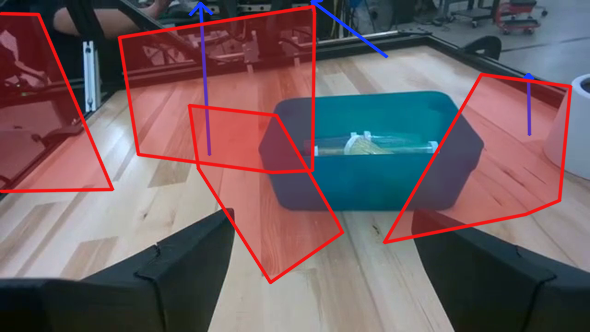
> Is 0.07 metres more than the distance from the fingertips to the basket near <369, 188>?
No.
